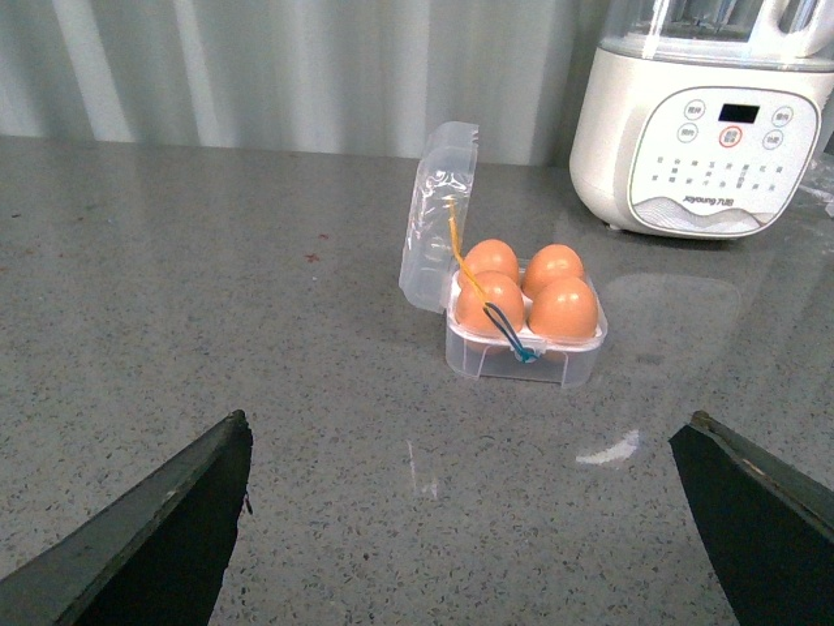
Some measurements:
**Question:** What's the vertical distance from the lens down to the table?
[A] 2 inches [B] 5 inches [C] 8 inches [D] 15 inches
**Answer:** C

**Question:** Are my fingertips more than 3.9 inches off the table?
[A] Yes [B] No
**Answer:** A

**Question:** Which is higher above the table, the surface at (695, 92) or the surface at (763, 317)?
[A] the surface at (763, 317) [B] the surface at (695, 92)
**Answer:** B

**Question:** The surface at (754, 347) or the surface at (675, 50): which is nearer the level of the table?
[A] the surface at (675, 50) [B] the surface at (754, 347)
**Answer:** B

